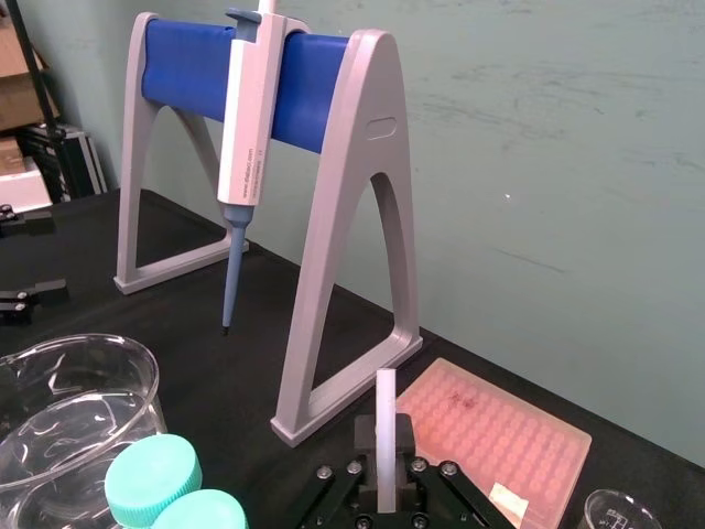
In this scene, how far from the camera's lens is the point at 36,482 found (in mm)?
174

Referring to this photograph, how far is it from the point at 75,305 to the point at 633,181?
0.651 metres

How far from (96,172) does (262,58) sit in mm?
1512

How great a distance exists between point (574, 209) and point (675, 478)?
354 mm

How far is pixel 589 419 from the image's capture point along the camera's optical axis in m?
0.353

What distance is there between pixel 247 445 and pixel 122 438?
0.144m

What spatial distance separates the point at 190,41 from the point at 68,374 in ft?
0.887

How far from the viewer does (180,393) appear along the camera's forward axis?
0.362 m

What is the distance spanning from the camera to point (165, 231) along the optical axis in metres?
0.616

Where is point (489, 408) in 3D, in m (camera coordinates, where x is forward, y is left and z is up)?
(0.295, -0.090, -0.093)

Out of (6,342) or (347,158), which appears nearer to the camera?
(347,158)

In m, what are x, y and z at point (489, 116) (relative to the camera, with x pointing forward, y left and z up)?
(0.594, -0.182, 0.213)

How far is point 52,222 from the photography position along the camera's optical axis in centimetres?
35.0

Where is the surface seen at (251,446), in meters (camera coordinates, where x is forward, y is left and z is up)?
(0.321, 0.078, -0.130)

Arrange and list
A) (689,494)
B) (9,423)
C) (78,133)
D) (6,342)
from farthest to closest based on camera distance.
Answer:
(78,133) → (6,342) → (689,494) → (9,423)

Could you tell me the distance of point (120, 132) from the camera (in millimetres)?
1360

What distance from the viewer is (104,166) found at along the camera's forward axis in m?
1.551

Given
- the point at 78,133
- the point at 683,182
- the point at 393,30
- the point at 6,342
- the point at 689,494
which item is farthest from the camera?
the point at 78,133

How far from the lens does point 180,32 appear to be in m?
0.358

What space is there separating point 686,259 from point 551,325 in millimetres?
201

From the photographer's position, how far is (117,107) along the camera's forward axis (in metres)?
1.306

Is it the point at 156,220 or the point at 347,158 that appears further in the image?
the point at 156,220

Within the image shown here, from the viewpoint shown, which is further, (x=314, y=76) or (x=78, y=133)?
(x=78, y=133)
